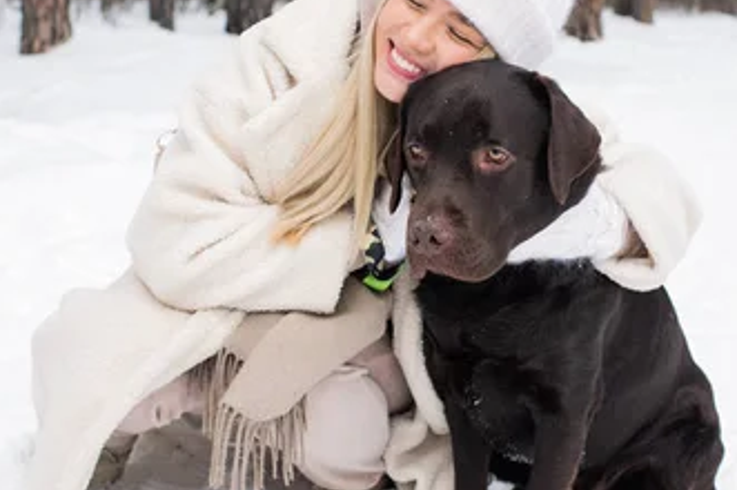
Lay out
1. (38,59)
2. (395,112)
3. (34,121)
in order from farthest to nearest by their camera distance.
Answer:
(38,59), (34,121), (395,112)

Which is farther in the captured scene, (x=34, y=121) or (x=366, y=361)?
(x=34, y=121)

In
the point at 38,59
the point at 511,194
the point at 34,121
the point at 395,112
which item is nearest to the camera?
the point at 511,194

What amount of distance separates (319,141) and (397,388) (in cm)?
73

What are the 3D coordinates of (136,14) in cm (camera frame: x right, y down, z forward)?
(-331, -331, 1467)

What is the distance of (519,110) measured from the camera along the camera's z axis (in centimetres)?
209

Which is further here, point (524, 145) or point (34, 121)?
point (34, 121)

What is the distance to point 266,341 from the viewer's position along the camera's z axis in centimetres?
247

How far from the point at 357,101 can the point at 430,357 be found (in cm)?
65

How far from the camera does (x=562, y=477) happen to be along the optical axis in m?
2.27

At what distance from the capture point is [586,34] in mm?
11309

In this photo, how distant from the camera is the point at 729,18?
59.9ft

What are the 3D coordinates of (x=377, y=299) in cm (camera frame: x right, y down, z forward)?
(2, 14, 263)

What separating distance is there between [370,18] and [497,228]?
2.63 feet

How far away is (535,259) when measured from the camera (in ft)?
7.36

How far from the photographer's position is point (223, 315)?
2.49 meters

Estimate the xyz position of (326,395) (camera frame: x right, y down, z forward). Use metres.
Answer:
(-0.11, 0.38, 2.58)

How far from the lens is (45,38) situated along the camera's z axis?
887cm

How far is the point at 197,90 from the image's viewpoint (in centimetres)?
265

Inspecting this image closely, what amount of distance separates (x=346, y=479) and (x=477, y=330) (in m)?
0.66

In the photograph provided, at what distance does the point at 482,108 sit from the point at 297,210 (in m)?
0.61

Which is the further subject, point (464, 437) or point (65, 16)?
point (65, 16)

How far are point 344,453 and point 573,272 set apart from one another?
780 mm
